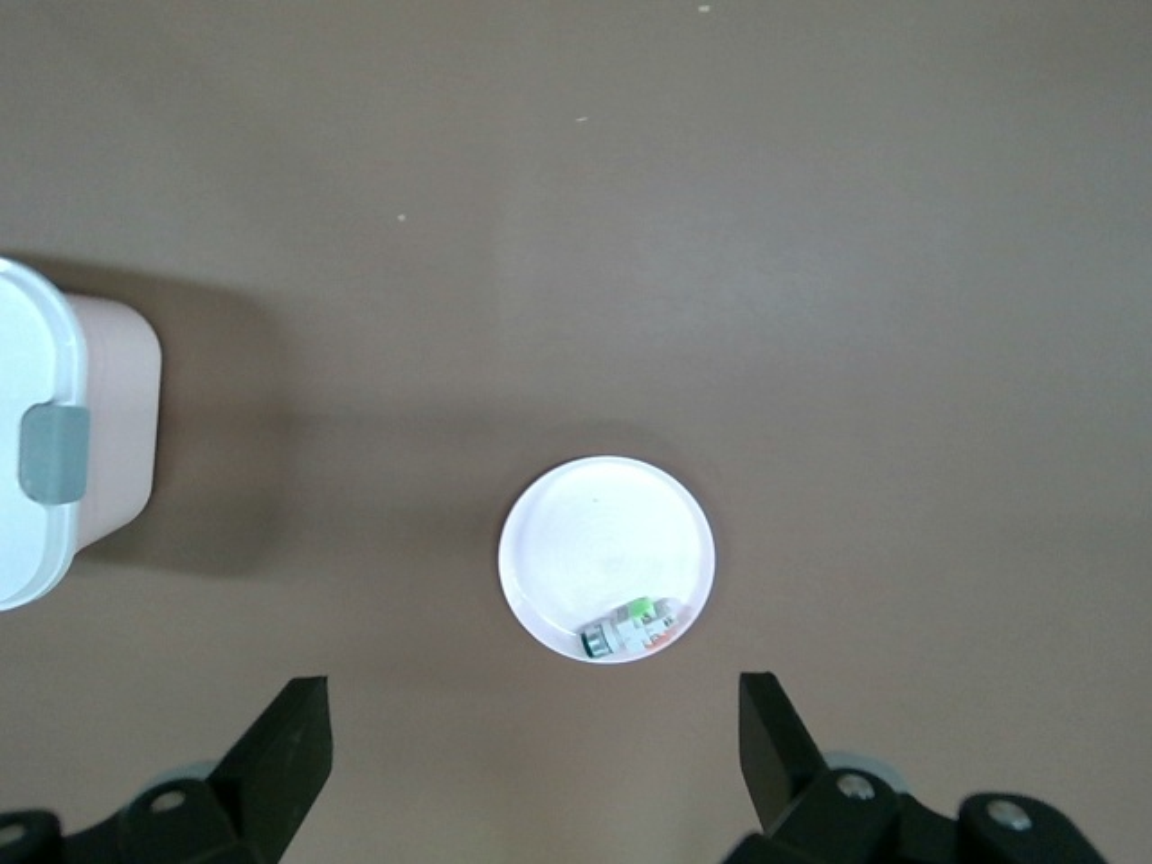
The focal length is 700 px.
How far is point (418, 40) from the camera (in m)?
0.559
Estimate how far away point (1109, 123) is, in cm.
56.2
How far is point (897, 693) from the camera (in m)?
0.629
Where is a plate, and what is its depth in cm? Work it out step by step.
Position in the image: (605, 531)
Opposite edges: (499, 559), (713, 559)
Span in the image = 713 − 499 = 214 px
Real span ≈ 18.5 cm
Depth = focal length × real span ÷ span in the image = 700 × 18.5 ÷ 214 = 60.5 cm
